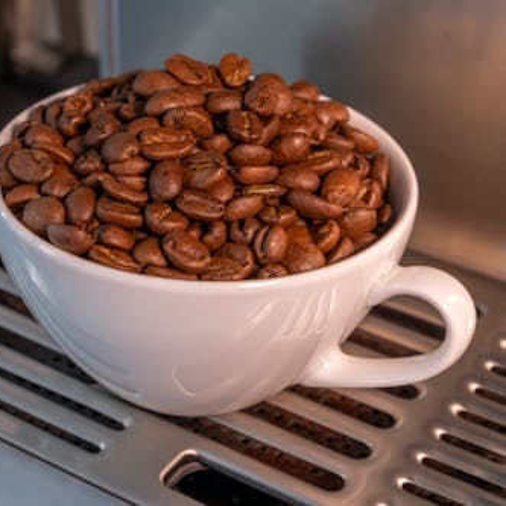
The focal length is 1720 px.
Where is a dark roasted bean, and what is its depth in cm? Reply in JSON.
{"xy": [166, 143], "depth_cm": 35.8}
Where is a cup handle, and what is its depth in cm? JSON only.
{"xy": [404, 366], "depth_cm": 36.4}
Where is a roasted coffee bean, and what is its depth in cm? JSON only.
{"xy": [173, 99], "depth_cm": 36.6}
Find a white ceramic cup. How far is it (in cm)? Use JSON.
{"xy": [227, 316], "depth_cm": 33.8}
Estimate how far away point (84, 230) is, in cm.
34.6
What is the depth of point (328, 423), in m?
0.373
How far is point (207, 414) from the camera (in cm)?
37.3
